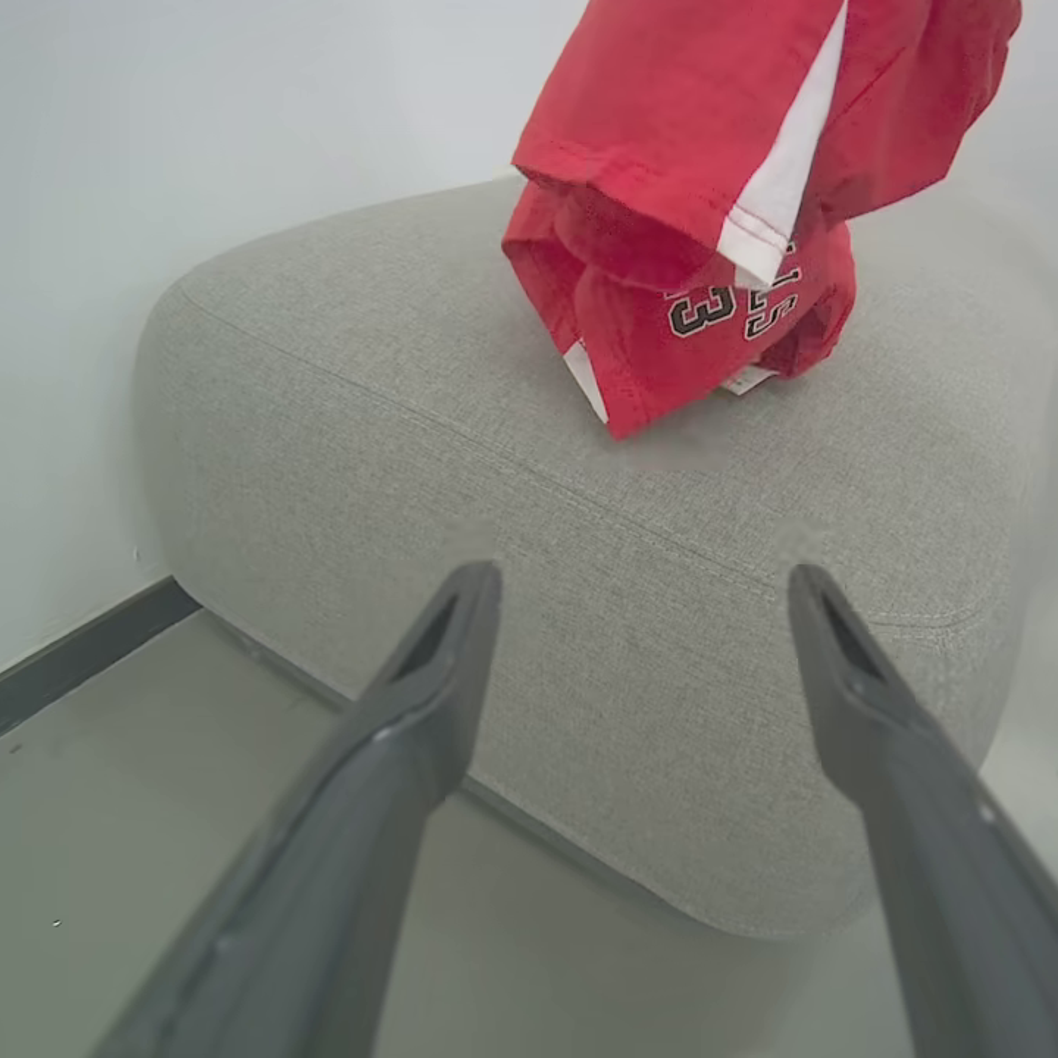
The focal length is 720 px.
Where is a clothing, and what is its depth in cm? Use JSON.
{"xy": [747, 119], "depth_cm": 24.1}
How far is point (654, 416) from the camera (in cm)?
33.7
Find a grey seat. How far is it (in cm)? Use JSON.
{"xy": [375, 445], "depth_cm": 36.8}
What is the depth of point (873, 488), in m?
0.355
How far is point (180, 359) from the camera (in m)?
0.407
